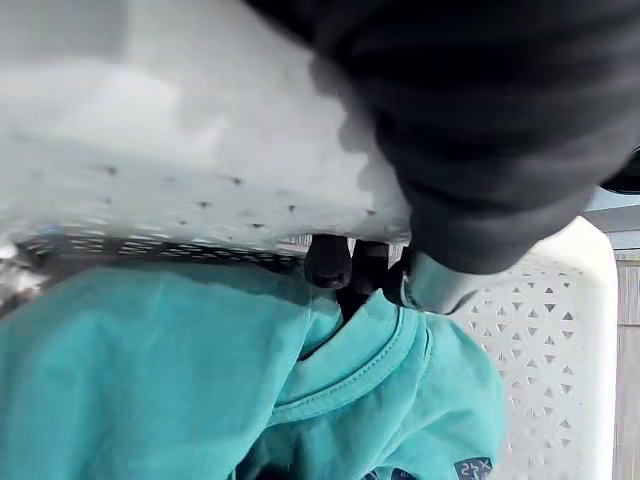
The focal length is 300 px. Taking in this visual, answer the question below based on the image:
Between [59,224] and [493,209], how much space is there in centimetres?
11.9

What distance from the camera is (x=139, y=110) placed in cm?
4.8

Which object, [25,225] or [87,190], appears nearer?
[87,190]

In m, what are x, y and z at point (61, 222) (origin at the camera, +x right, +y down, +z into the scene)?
(-0.080, -0.009, 0.092)

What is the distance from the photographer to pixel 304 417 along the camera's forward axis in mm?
116

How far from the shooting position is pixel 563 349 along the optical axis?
0.17 metres

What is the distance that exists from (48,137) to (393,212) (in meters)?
0.07

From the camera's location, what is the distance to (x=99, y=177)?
0.205 ft

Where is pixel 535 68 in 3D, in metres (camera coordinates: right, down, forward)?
(0.026, -0.023, 0.037)

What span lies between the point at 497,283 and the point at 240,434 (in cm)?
17.3

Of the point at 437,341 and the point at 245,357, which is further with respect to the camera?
the point at 437,341

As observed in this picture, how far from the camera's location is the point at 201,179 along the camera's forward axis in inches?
2.43

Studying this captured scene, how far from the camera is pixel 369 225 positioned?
0.290 ft

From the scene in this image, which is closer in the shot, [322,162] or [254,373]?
[322,162]

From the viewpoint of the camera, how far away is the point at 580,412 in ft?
0.53

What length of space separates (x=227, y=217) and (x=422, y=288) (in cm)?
6.0

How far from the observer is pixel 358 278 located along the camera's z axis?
12.0 cm

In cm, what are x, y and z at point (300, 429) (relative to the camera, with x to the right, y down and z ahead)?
(-1.0, 7.0, 11.9)

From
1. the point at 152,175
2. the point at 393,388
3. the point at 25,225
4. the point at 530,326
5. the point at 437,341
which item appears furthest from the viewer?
the point at 530,326

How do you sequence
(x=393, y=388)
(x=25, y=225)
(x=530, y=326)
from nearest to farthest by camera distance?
(x=25, y=225), (x=393, y=388), (x=530, y=326)

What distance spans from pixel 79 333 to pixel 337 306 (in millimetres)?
86

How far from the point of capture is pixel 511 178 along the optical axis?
0.05 metres
